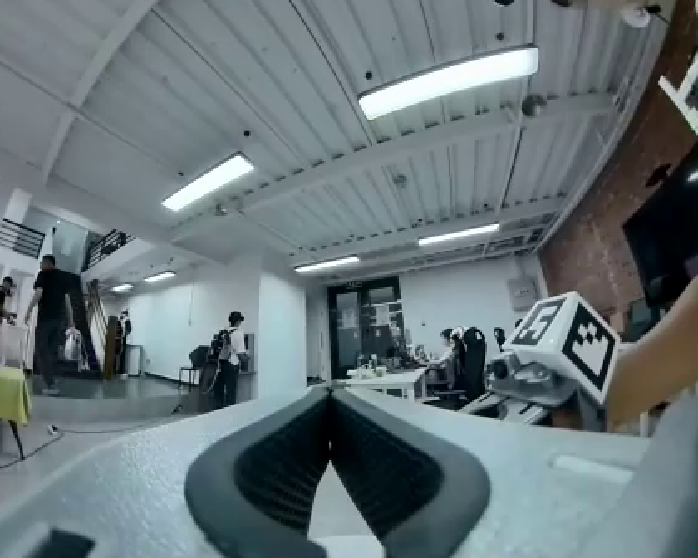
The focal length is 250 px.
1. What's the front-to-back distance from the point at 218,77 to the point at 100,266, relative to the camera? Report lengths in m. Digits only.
3.19
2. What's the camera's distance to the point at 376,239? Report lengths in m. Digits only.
4.38
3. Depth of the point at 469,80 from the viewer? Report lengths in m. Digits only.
1.30
